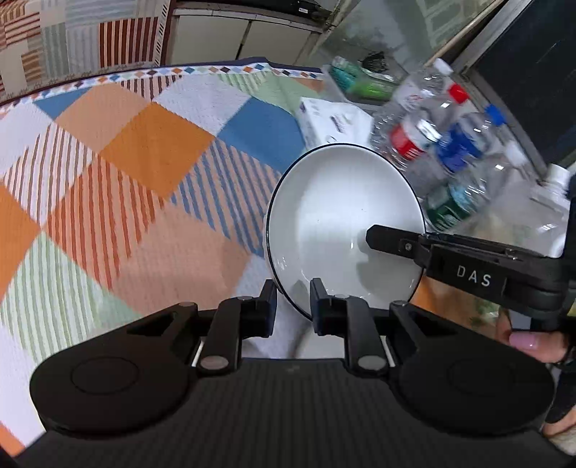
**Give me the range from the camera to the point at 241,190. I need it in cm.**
That's 33.5cm.

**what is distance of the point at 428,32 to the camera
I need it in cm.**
Maybe 62.1cm.

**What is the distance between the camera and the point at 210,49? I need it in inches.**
Approximately 39.6in.

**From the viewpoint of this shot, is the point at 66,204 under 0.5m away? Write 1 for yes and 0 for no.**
1

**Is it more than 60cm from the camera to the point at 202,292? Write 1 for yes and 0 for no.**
0

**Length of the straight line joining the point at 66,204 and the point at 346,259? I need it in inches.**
Roughly 12.3in.

